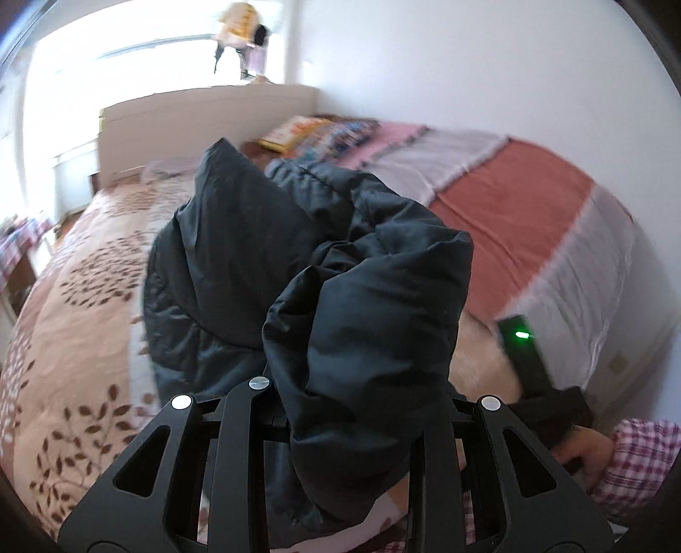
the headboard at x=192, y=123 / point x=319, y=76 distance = 1.10 metres
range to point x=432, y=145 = 0.85 metres
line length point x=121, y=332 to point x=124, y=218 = 0.69 metres
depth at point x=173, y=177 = 1.24 metres
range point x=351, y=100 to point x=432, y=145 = 1.00 metres
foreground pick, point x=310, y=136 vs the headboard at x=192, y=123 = point x=310, y=136
